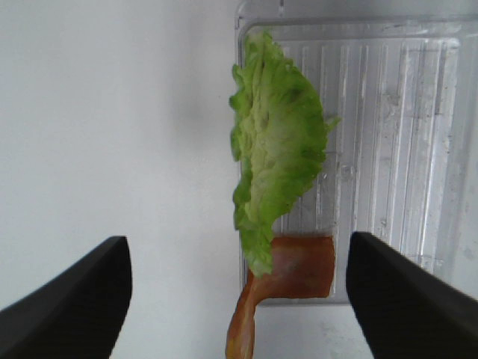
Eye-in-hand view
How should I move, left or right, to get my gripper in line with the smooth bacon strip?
right

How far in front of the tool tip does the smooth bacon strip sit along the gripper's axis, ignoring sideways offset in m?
0.099

